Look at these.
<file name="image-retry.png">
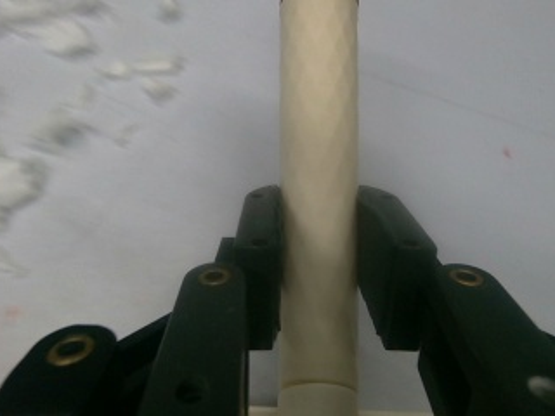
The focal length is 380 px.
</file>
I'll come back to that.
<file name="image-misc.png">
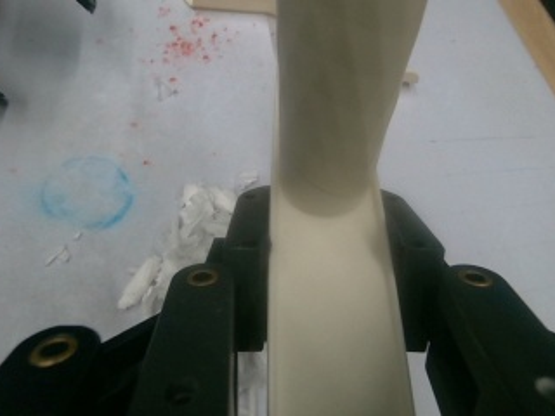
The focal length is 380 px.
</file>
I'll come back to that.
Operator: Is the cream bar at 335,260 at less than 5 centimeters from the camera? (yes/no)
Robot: no
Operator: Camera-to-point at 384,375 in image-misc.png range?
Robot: The scene depth at the point at 384,375 in image-misc.png is 7.1 centimeters.
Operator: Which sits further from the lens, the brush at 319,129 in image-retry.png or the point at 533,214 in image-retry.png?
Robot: Between the brush at 319,129 in image-retry.png and the point at 533,214 in image-retry.png, the one that lies farther from the camera is the point at 533,214 in image-retry.png.
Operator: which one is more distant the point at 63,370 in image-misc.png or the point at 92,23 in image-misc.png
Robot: Looking at the point at 63,370 in image-misc.png and the point at 92,23 in image-misc.png, the one further back is the point at 92,23 in image-misc.png.
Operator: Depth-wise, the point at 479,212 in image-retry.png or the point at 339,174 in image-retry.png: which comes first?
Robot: Between the point at 479,212 in image-retry.png and the point at 339,174 in image-retry.png, the one closer to the camera is the point at 339,174 in image-retry.png.
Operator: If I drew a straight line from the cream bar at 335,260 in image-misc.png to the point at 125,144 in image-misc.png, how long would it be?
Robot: The direct distance between the cream bar at 335,260 in image-misc.png and the point at 125,144 in image-misc.png works out to 18.5 centimeters.
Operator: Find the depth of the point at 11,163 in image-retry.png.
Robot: Looking through the camera, the point at 11,163 in image-retry.png is about 16.4 centimeters away.
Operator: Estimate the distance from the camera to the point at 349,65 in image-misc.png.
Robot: The range from the camera to the point at 349,65 in image-misc.png is 7.1 centimeters.
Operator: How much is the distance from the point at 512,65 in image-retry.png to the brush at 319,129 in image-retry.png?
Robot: The point at 512,65 in image-retry.png and the brush at 319,129 in image-retry.png are 13.9 centimeters apart.
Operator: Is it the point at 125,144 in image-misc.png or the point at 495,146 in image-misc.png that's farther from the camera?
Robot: Between the point at 125,144 in image-misc.png and the point at 495,146 in image-misc.png, the object deeper in the scene is the point at 495,146 in image-misc.png.
